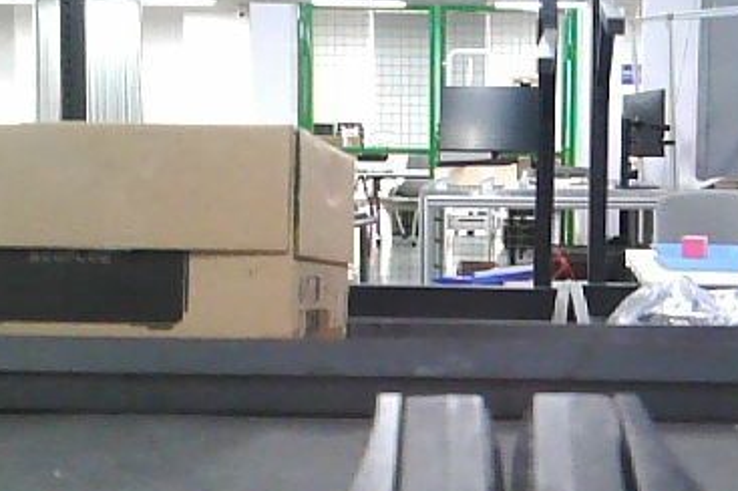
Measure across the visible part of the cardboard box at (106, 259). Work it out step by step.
Actual size ≈ 20.8 cm
Endpoints: (105, 335), (109, 126)
Apparent size = sqrt((109 - 105)^2 + (335 - 126)^2) = 209 px
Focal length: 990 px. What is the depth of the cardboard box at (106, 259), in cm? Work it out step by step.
Depth = focal length * actual size / apparent size = 990 * 20.8 / 209 = 98.5 cm
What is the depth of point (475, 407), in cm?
10.8
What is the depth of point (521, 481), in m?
0.098
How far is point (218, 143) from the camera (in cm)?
99.2
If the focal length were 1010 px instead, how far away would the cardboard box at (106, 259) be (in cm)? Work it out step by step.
Depth = focal length * actual size / apparent size = 1010 * 20.8 / 209 = 100.5 cm
